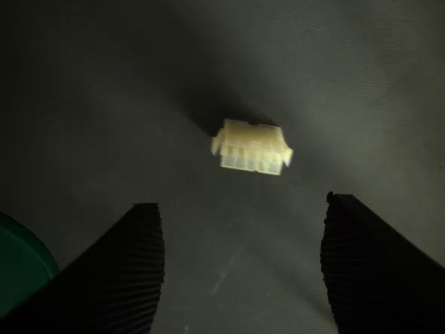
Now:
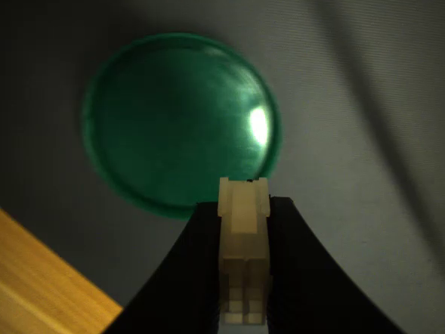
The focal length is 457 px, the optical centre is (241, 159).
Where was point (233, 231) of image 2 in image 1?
moved
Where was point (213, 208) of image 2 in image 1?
on the gripper
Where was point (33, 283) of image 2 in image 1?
out of view
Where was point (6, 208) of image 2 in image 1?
out of view
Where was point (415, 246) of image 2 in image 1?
out of view
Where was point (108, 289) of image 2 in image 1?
out of view
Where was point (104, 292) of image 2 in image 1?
out of view
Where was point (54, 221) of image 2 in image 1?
out of view
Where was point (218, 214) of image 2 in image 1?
on the gripper
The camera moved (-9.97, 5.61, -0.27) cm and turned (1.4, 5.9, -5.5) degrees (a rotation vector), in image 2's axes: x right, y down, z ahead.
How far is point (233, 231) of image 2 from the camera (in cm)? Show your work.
Match in image 1: it moved, so can't triangulate
Estimated depth ≈ 10.0 cm
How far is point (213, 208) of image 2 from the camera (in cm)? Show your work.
Match in image 1: it moves with the camera, so can't triangulate
Estimated depth ≈ 10.8 cm
